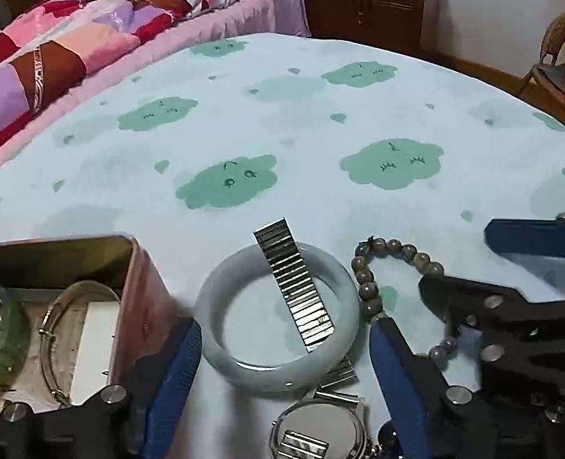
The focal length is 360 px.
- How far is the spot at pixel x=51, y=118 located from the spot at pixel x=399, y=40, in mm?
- roughly 1284 millimetres
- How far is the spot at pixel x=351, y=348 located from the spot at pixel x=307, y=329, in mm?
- roughly 21 millimetres
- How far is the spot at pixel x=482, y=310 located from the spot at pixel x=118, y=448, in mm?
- roughly 118 millimetres
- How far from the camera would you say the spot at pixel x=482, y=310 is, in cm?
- roughly 10.9 centimetres
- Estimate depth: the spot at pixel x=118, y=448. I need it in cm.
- roughly 6.0 centimetres
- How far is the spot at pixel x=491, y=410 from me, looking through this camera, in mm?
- roughly 65 millimetres
